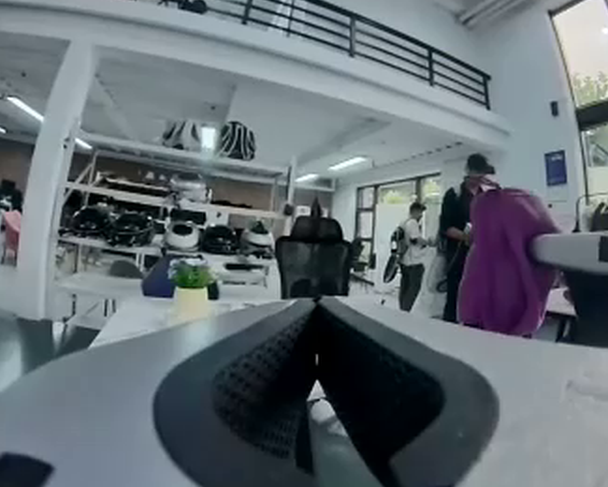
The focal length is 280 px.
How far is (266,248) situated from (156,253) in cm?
93.3

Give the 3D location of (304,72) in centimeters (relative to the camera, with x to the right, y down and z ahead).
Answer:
(-1.0, -159.3, 231.8)

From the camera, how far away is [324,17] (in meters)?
2.487

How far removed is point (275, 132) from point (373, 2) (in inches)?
97.89

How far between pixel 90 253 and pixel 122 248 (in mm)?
3729

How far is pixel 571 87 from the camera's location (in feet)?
8.317

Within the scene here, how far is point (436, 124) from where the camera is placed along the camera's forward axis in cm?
291.2

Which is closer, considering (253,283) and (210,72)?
(210,72)

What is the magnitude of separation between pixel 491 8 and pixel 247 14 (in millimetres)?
3999

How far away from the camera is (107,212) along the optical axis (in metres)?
2.275

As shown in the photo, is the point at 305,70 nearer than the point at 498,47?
Yes

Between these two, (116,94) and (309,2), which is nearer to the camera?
(309,2)

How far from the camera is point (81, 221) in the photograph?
6.621 feet

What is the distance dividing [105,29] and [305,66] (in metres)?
1.897

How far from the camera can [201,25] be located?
1.870 meters

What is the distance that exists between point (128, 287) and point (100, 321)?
51.8cm

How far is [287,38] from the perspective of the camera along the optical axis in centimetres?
213.6

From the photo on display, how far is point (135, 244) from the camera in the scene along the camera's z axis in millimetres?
2133

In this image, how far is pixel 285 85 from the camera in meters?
2.299

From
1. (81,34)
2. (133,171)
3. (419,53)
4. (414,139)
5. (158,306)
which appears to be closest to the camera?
(158,306)

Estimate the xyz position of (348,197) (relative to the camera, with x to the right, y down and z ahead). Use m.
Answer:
(1.012, -1.006, 6.294)

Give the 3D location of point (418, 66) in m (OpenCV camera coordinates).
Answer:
(1.496, -2.193, 2.960)

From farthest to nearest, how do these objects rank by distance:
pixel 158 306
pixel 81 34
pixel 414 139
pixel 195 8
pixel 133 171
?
pixel 133 171, pixel 414 139, pixel 195 8, pixel 81 34, pixel 158 306
